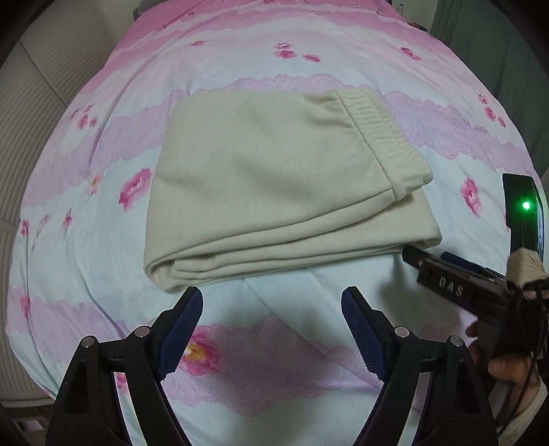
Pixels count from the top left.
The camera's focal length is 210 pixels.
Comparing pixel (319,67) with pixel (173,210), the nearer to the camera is pixel (173,210).
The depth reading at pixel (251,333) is 21cm.
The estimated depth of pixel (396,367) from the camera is 5cm.
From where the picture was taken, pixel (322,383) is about 18cm away.
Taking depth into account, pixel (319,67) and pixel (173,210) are 35cm apart.
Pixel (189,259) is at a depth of 21cm.
